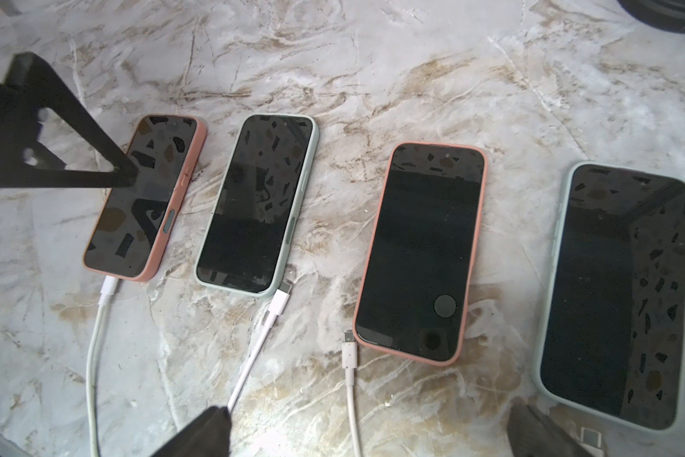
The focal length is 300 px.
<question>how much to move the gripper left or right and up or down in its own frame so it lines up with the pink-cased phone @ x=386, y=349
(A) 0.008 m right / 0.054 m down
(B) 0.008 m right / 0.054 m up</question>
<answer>(A) 0.008 m right / 0.054 m down</answer>
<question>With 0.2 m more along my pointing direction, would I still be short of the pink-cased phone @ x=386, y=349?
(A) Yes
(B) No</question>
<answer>(B) No</answer>
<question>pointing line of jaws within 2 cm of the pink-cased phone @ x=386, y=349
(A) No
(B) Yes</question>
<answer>(A) No</answer>
